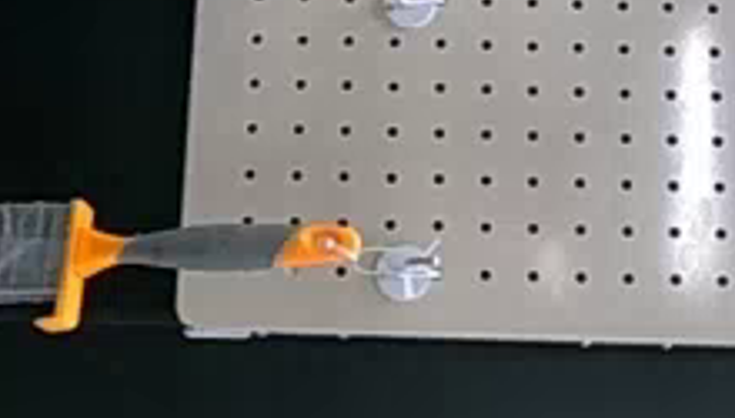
Operator: Let me know the depth of pixel (456, 152). Tell me briefly.
Robot: Looks like 0.450 m.
Operator: How much distance separates the camera from pixel (593, 95)? Tell me briefly.
Robot: Estimated at 0.456 m.
Operator: What's the distance to pixel (599, 168) from the camera position? Tell me briefly.
Robot: Depth: 0.449 m.
Operator: What's the range from the camera to pixel (489, 168)? Tell me briefly.
Robot: About 0.448 m.
Operator: Estimate the distance between the camera and pixel (679, 5). Tell me briefly.
Robot: About 0.467 m from the camera.
Operator: Calculate the distance from pixel (456, 152) to pixel (599, 168). Tell me briefly.
Robot: Roughly 0.089 m.
Operator: Compute the depth of pixel (479, 275) in camera coordinates. Tell me briefly.
Robot: Around 0.437 m.
